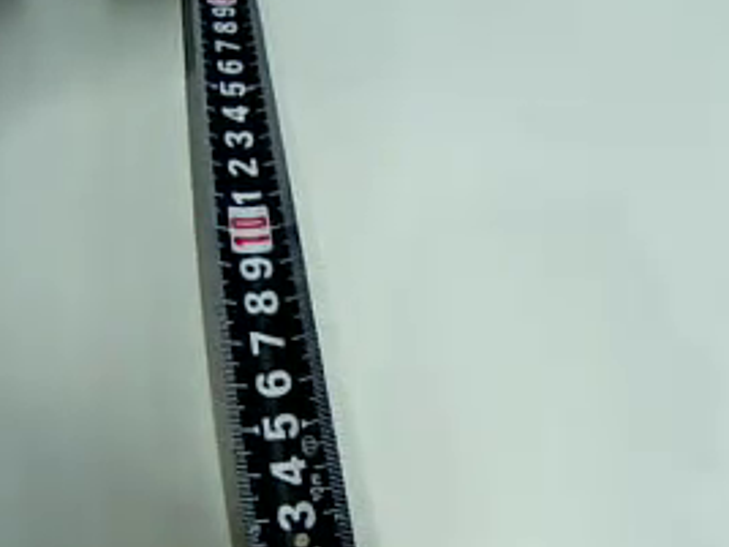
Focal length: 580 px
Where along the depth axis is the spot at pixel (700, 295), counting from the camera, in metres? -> ~0.158 metres
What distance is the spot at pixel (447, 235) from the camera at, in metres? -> ~0.158 metres
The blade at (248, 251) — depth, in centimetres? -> ~13.7 centimetres
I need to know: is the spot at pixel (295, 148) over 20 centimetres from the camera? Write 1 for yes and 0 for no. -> 0
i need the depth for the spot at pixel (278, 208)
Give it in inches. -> ~5.6 inches
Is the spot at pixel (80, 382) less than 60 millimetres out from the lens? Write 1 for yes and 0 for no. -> 0
